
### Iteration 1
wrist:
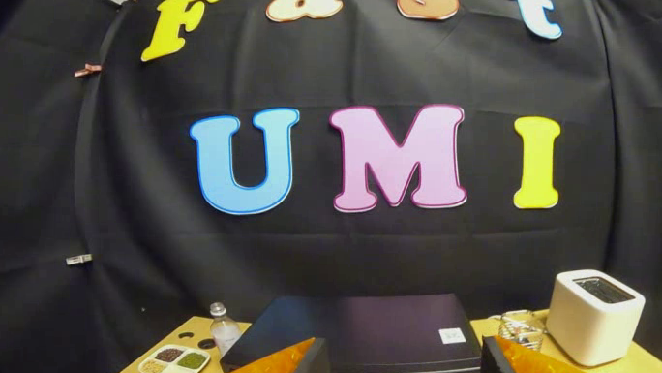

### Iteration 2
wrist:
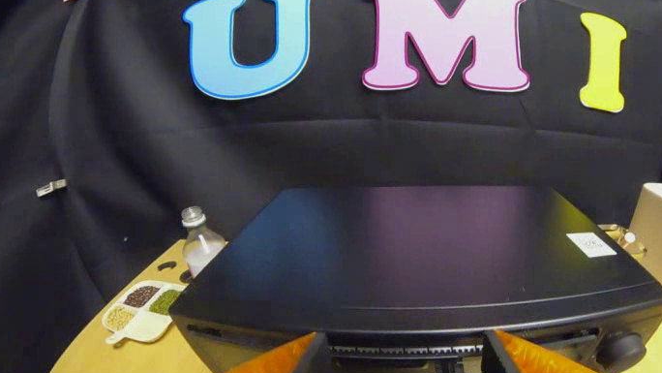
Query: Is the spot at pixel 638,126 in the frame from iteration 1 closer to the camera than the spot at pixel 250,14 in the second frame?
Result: no

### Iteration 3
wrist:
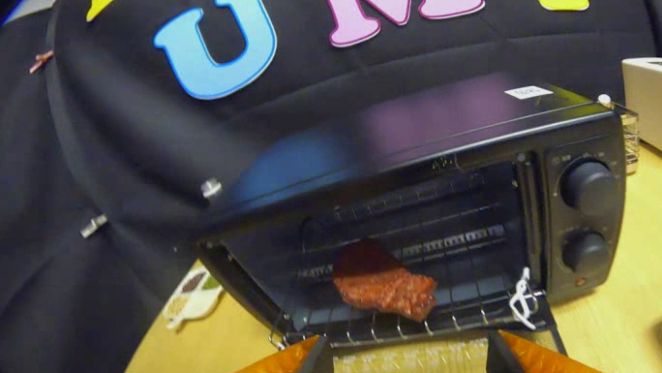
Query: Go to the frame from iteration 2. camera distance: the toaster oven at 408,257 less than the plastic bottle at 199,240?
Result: yes
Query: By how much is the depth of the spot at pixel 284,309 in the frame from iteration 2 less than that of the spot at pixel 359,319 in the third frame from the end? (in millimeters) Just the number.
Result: 259
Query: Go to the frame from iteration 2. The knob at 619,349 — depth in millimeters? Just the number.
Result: 104
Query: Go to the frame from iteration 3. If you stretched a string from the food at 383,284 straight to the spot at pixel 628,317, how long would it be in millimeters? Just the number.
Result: 212
